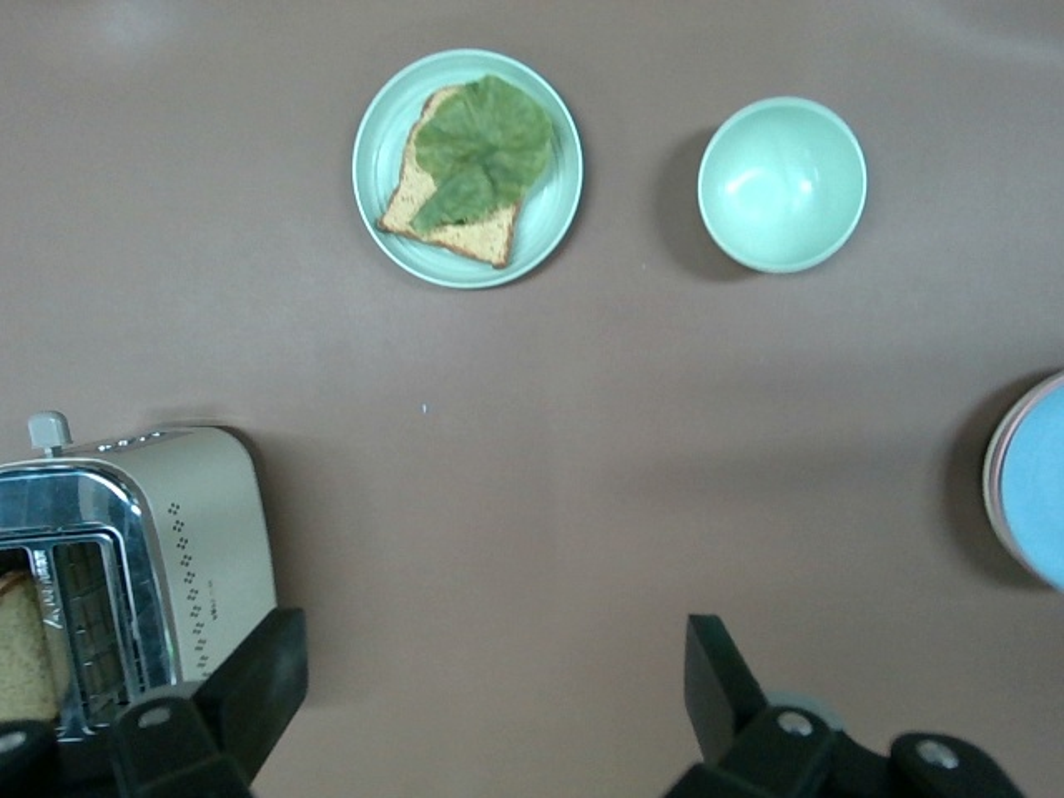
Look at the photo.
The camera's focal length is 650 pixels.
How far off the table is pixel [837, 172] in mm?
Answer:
26 millimetres.
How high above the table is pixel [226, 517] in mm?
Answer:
77 millimetres.
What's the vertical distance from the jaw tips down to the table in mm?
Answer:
436 millimetres.
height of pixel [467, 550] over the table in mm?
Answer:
0 millimetres.
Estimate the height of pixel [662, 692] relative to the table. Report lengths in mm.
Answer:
0 millimetres.
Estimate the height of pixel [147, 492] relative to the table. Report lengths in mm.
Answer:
158 millimetres.
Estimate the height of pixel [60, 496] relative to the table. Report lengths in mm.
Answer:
171 millimetres.
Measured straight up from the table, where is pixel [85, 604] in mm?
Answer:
158 millimetres.
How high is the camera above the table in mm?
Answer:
592 millimetres.
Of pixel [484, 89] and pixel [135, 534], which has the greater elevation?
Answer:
Pixel [135, 534].
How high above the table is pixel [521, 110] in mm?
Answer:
22 millimetres.
